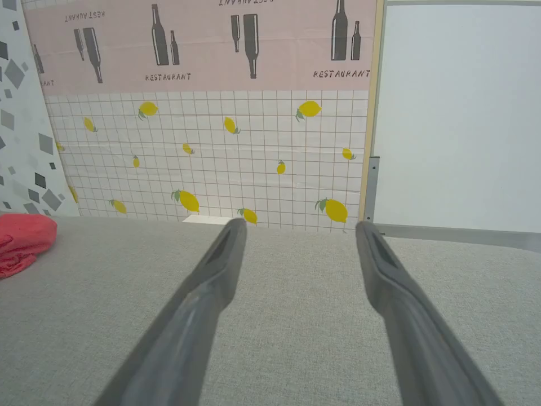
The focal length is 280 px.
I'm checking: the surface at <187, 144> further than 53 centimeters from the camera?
Yep.
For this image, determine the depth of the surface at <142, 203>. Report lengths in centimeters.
The surface at <142, 203> sits about 123.2 centimeters away.
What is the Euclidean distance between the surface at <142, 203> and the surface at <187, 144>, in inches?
~14.5 inches
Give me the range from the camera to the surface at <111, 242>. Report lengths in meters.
It's 0.497 meters away.
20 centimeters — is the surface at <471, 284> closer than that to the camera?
Nope.
